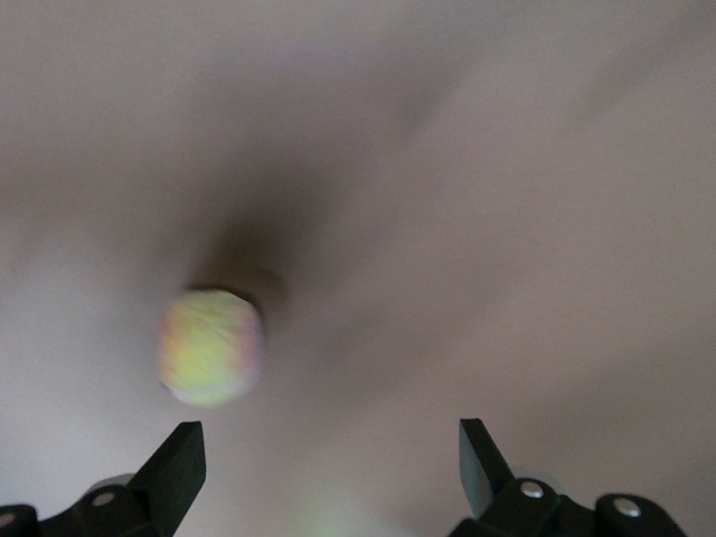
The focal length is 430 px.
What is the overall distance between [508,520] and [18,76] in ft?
1.001

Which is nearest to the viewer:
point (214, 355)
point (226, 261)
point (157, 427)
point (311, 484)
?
point (214, 355)

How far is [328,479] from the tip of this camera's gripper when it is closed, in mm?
336

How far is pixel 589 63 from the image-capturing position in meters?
0.237

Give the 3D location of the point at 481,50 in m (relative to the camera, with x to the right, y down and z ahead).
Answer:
(0.066, -0.119, 0.233)

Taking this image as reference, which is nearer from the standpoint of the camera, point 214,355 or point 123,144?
point 123,144

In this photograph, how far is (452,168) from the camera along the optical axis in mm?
270

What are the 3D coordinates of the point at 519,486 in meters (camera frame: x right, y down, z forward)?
(0.039, 0.053, 0.105)

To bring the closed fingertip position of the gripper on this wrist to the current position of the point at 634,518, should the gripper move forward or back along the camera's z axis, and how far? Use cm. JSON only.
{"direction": "back", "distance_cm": 7.3}

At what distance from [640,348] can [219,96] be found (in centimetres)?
37.6

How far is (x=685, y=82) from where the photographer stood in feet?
0.801

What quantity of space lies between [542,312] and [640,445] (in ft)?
0.764

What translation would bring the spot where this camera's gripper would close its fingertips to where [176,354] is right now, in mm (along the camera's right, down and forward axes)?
(-107, -6, 111)

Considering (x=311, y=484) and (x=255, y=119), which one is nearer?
(x=255, y=119)

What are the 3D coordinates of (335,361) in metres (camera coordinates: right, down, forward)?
(-0.021, 0.077, 0.362)

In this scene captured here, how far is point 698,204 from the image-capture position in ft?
0.945

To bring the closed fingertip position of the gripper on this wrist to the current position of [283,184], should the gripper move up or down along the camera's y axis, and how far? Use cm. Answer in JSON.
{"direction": "up", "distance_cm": 11.4}

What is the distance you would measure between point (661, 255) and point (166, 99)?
0.346m

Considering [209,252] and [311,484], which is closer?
[209,252]

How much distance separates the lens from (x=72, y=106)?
0.798ft

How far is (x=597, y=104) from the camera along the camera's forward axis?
250 mm

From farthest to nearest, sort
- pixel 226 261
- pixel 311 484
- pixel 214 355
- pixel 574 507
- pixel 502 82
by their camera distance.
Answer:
pixel 311 484, pixel 226 261, pixel 214 355, pixel 502 82, pixel 574 507

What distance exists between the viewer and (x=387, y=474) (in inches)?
18.09

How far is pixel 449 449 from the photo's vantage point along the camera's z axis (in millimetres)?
436

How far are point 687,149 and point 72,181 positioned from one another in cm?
38.4

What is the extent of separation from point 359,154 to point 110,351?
0.848 feet

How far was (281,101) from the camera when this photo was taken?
245 millimetres
